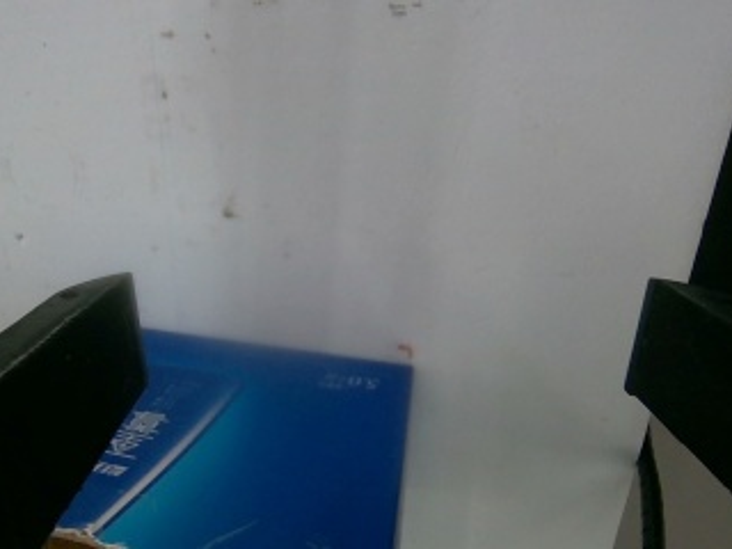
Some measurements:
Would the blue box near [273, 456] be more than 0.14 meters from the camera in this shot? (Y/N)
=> Y
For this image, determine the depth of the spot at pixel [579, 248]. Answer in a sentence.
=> Seen from the camera, the spot at pixel [579, 248] lies at a depth of 0.274 meters.
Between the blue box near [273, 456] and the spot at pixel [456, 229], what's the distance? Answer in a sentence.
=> Going straight from the blue box near [273, 456] to the spot at pixel [456, 229] covers 0.152 meters.
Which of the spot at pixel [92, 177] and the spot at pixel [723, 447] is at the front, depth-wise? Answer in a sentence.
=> Looking at the spot at pixel [92, 177] and the spot at pixel [723, 447], the camera sits closer to the spot at pixel [723, 447].
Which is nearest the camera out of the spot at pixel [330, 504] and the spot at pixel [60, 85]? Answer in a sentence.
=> In the comparison between the spot at pixel [330, 504] and the spot at pixel [60, 85], the closer to the camera is the spot at pixel [330, 504].
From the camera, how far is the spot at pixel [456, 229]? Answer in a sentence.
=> The spot at pixel [456, 229] is at a depth of 0.280 meters.
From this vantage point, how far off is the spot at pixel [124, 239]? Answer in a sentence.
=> The spot at pixel [124, 239] is at a depth of 0.311 meters.
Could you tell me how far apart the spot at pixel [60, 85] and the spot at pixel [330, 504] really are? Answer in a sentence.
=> Measured in 3D, the distance from the spot at pixel [60, 85] to the spot at pixel [330, 504] is 0.280 meters.
